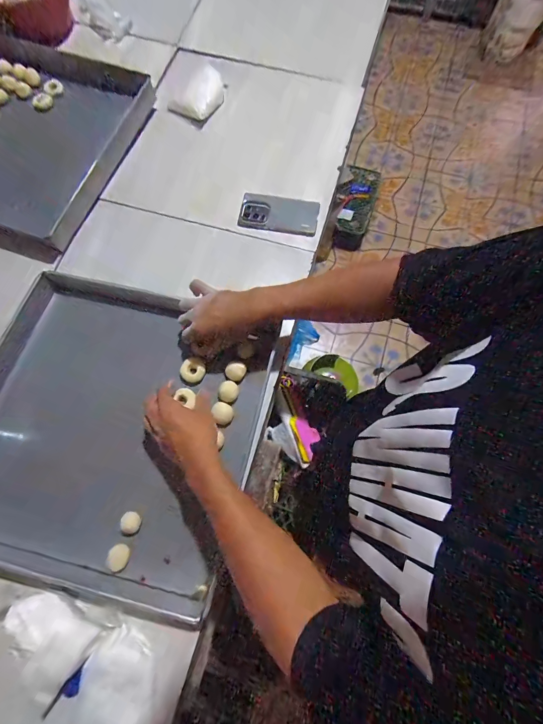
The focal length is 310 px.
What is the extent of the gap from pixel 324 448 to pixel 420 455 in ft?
1.251

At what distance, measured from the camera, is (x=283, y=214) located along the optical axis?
63.9 cm

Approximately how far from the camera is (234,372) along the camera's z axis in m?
0.533

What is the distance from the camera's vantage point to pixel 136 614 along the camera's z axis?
1.443ft

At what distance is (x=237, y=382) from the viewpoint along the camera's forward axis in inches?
21.09

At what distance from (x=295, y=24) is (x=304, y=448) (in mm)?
1020

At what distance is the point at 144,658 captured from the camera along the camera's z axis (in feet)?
1.386

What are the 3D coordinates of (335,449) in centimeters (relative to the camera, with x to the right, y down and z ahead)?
(13.5, 18.4, 64.3)

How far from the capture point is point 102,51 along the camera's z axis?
0.780 meters

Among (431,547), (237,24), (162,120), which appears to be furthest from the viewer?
(237,24)

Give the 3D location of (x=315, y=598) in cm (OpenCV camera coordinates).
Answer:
(4.9, 26.4, 34.3)

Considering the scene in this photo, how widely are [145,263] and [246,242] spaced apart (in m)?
0.238

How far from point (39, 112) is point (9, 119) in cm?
7.3

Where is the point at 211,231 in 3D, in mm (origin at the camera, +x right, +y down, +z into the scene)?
(-128, -276, 648)

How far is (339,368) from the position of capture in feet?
4.066

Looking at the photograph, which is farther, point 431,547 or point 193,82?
point 193,82

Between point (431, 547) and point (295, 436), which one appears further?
point (295, 436)

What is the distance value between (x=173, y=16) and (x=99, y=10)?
0.827 ft

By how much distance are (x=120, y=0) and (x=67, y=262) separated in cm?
90.9

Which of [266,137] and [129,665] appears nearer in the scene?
[129,665]

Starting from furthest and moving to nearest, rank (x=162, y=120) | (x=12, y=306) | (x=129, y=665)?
(x=162, y=120) > (x=12, y=306) > (x=129, y=665)

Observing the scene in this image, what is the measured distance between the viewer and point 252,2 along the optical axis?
76.8cm

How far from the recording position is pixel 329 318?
18.43 inches
